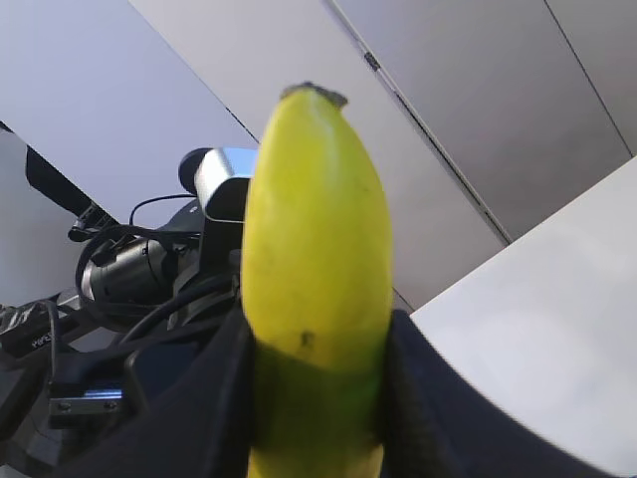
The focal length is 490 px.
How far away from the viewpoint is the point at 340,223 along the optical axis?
9.1 cm

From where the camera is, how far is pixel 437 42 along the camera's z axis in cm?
112.0

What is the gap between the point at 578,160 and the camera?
131.4 centimetres

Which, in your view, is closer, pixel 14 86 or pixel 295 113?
pixel 295 113

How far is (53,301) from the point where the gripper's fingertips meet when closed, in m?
0.297

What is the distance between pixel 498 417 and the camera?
0.241 ft

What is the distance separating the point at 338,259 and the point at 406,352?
22mm

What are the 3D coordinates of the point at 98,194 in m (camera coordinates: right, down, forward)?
(-0.515, -0.058, 1.139)

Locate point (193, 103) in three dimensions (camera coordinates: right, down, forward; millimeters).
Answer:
(-289, -266, 1115)

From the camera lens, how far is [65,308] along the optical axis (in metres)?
0.347

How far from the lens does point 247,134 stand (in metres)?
1.159

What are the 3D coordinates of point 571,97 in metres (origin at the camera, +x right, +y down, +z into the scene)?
(0.634, -0.310, 1.243)

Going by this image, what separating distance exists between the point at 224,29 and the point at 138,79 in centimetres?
21.8

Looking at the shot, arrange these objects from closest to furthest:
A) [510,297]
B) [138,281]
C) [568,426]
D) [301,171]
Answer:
[301,171], [138,281], [568,426], [510,297]

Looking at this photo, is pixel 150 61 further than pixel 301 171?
Yes

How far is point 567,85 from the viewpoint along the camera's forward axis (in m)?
1.229

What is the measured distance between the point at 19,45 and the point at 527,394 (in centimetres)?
111.3

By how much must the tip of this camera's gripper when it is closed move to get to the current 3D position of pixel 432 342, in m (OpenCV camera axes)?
(0.171, 0.160, 0.624)

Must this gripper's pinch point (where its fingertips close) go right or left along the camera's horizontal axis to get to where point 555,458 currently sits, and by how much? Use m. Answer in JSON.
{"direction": "right", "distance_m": 0.031}

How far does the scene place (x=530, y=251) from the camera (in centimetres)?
74.5

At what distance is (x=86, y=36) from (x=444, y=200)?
0.907 m

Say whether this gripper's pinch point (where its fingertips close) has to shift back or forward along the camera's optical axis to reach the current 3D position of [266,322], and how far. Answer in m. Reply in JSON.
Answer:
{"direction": "back", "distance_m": 0.026}

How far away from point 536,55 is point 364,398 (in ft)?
4.181

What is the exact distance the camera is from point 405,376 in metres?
0.085

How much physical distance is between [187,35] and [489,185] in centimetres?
82.1

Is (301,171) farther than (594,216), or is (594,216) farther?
(594,216)

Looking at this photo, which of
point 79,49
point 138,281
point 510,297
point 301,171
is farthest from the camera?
point 79,49
